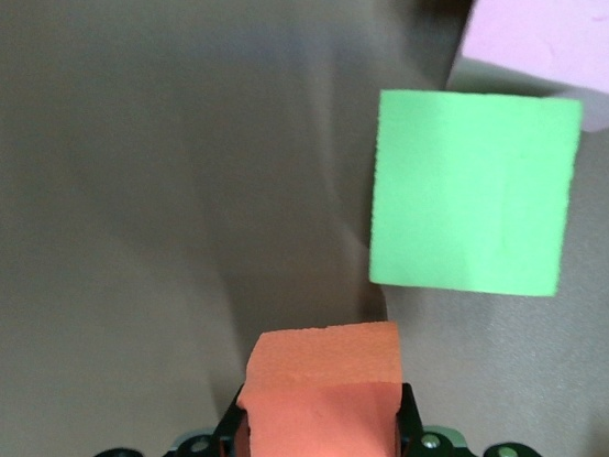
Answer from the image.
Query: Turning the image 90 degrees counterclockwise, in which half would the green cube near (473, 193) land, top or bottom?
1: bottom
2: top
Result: 2: top
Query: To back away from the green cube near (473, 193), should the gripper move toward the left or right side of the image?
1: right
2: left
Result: 2: left
